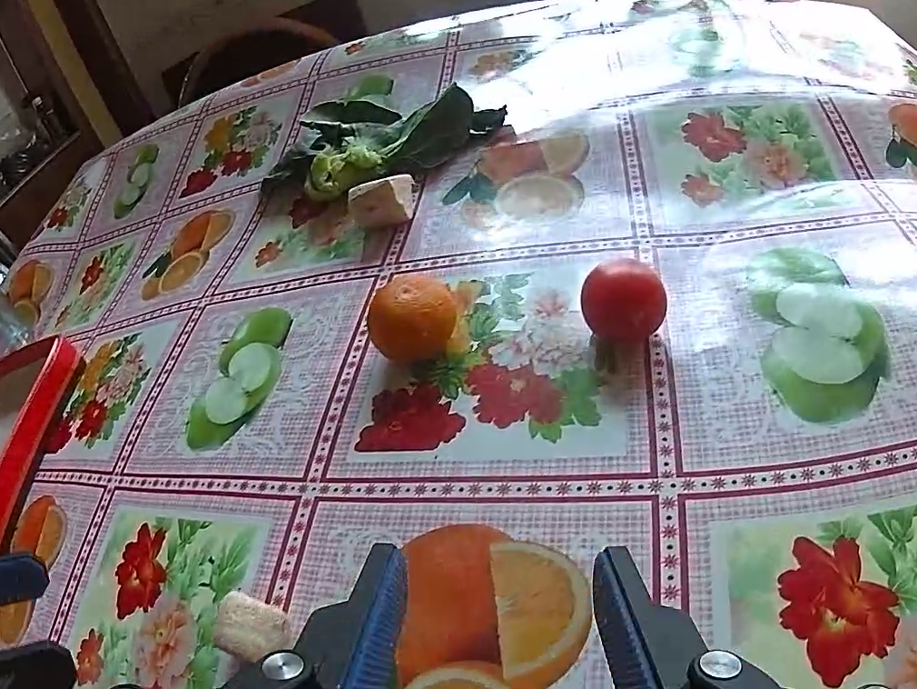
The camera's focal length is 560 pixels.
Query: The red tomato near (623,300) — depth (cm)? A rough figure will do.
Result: approximately 19 cm
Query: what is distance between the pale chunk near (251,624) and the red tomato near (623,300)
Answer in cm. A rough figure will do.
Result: approximately 16 cm
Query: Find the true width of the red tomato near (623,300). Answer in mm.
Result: approximately 32 mm
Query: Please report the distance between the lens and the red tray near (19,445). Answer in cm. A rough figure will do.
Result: approximately 24 cm
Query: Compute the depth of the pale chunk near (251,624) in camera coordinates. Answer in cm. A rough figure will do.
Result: approximately 14 cm
